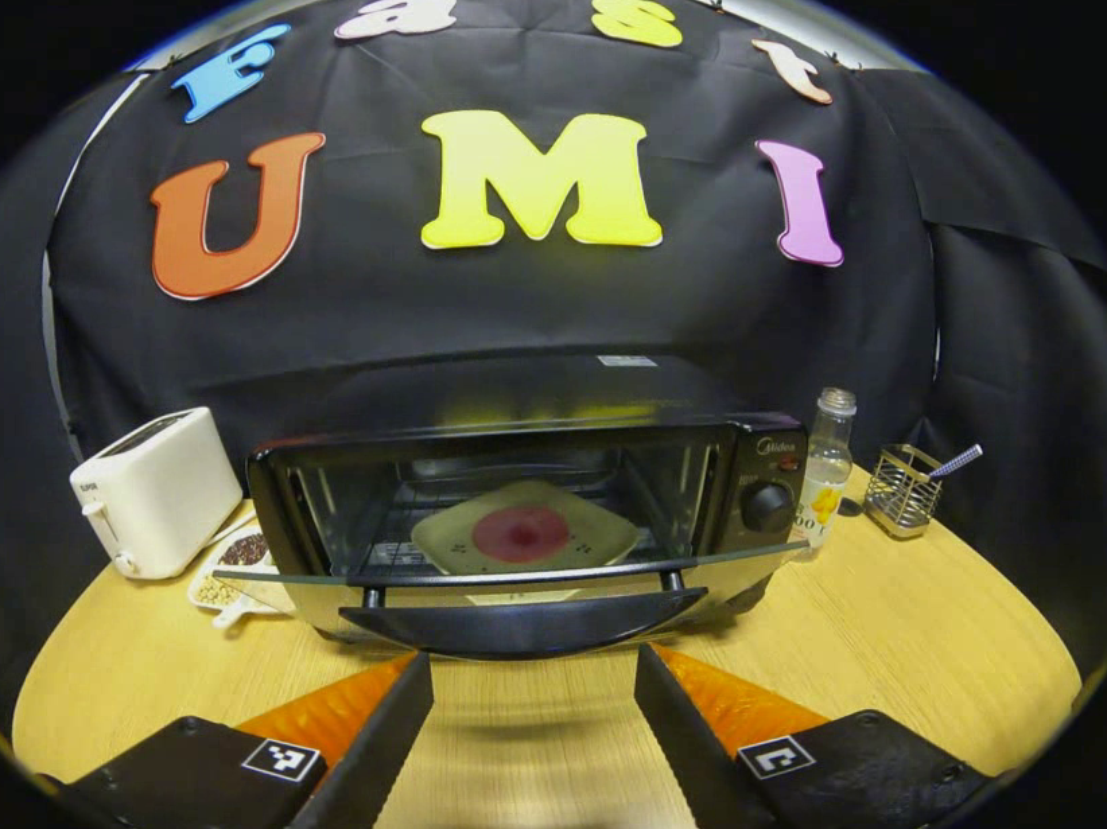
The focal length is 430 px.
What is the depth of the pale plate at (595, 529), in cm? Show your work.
True span ≈ 17.2 cm
Opposite edges: (411, 533), (628, 519)
Span in pixels = √((628 - 411)² + (533 - 519)²) = 217 px
Depth = focal length · true span / span in pixels = 430 · 17.2 / 217 = 34.1 cm
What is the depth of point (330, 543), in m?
0.251
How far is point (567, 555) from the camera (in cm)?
30.2
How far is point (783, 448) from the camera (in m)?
0.212
